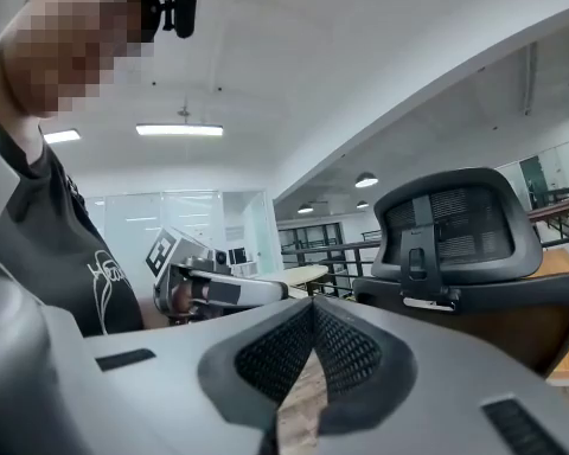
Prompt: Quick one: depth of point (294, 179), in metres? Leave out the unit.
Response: 3.015

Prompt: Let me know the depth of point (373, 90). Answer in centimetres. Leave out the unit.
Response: 137.5

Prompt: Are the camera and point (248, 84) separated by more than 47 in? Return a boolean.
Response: true

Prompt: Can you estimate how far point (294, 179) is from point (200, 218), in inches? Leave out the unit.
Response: 73.2

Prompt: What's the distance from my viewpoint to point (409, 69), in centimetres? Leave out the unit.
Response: 97.7

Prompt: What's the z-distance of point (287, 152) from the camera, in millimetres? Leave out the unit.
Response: 3278

